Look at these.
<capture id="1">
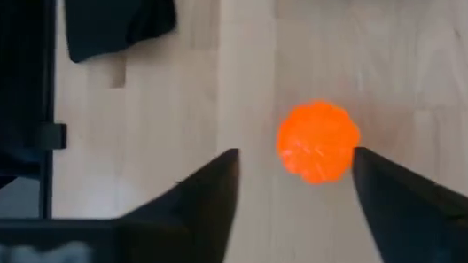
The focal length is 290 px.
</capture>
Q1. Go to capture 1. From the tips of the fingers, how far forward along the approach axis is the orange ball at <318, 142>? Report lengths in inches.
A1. 2 in along the approach axis.

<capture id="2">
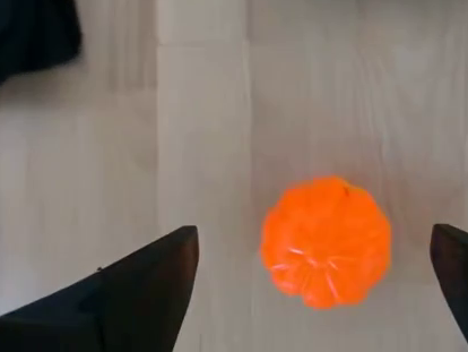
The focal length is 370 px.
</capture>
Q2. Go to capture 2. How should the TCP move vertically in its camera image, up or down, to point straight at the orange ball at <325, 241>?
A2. Needs to go down.

